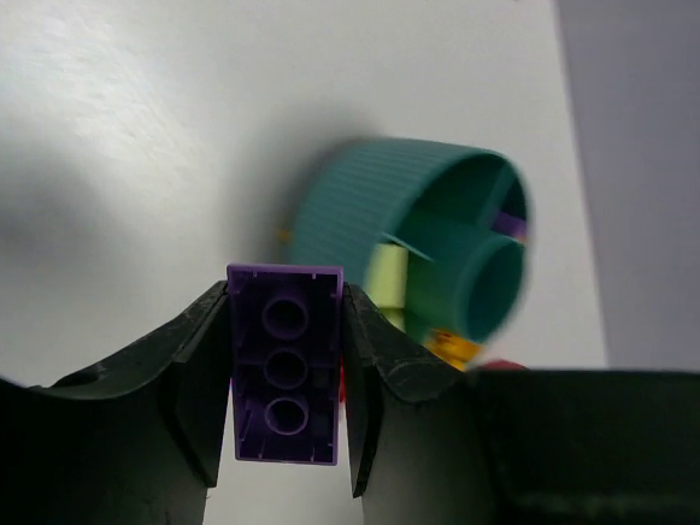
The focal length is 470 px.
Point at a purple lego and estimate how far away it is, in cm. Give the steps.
Position in the image: (286, 307)
Opposite edges: (279, 460), (285, 265)
Apparent span = √((285 - 279)² + (460 - 265)²) = 195 px
Physical span ≈ 5.8 cm
Depth = focal length · physical span / apparent span = 470 · 5.8 / 195 = 14.0 cm
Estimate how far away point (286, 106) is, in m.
0.285
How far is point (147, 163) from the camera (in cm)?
24.7
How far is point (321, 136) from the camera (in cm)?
30.6
